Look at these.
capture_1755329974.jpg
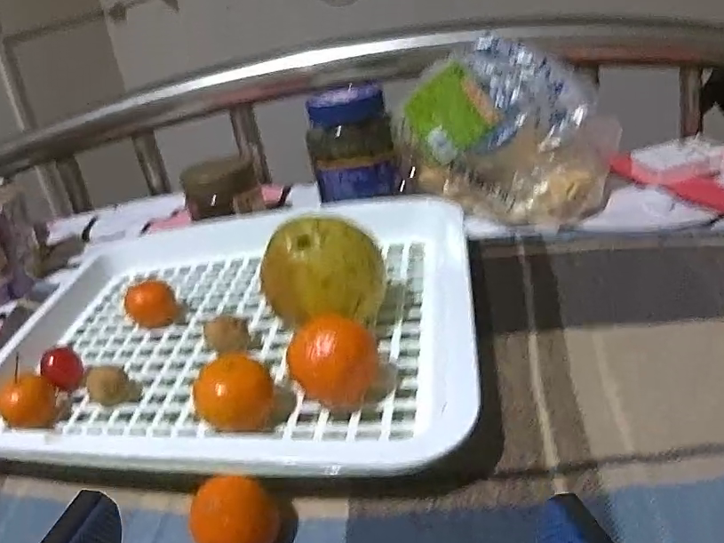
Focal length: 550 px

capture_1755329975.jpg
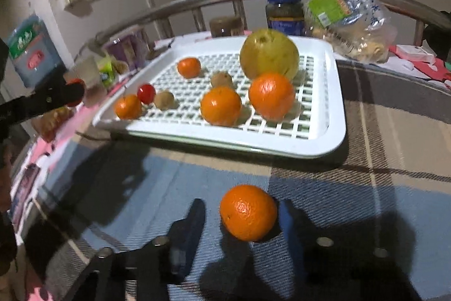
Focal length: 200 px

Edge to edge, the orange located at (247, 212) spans 4 centimeters.
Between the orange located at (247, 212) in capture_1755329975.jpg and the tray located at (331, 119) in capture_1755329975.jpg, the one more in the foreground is the orange.
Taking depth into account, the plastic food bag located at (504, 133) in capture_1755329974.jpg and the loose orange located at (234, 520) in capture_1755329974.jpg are 34 centimeters apart.
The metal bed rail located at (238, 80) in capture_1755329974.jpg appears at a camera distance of 58 centimeters.
